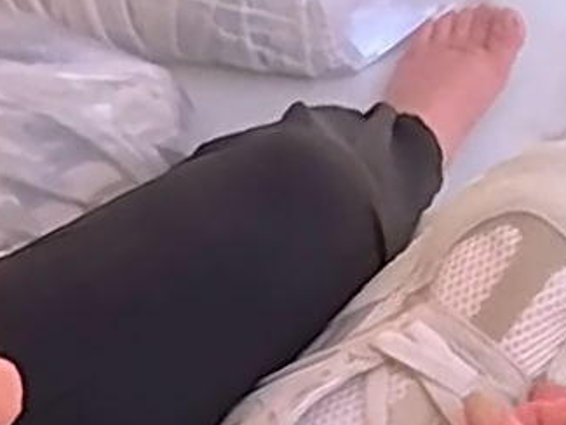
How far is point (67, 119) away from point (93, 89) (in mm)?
33

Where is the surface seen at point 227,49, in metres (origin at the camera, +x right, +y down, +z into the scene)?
(-0.042, -0.123, 0.823)

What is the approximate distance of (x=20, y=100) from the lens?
682 mm

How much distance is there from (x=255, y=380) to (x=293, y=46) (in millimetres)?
449

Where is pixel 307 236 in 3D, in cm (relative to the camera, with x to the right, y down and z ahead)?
(0.9, 0.9, 42.0)

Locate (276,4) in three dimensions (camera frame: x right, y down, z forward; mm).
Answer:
(-5, -152, 791)

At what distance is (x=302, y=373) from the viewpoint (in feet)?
1.314

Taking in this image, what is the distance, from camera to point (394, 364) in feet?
1.298

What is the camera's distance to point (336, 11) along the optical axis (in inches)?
33.13

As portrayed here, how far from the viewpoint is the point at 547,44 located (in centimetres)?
86.5

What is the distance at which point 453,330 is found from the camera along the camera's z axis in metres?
0.398

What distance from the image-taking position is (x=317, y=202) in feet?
1.408

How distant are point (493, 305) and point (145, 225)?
13.5 centimetres

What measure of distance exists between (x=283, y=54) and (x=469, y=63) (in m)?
0.142

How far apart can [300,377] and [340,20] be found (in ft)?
1.622

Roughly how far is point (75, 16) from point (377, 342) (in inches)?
18.31

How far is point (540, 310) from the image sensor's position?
0.396 meters

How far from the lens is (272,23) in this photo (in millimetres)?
804
